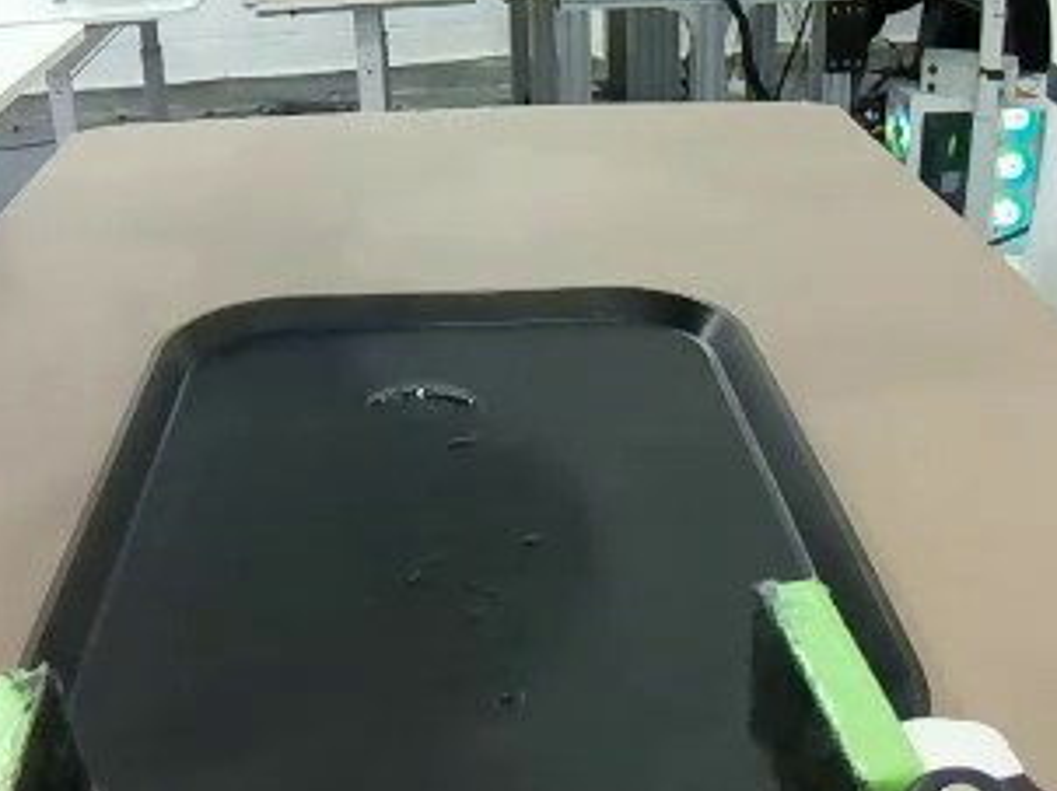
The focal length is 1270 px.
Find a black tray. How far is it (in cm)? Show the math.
Position in the image: (414, 568)
Opposite edges: (55, 589), (867, 563)
Apparent span = √((867 − 55)² + (589 − 563)²) = 812 px
Physical span ≈ 26.7 cm
Depth = focal length × physical span ÷ apparent span = 1270 × 26.7 ÷ 812 = 41.8 cm
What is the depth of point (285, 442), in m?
0.509
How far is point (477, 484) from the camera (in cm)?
47.1
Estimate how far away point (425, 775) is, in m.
0.334
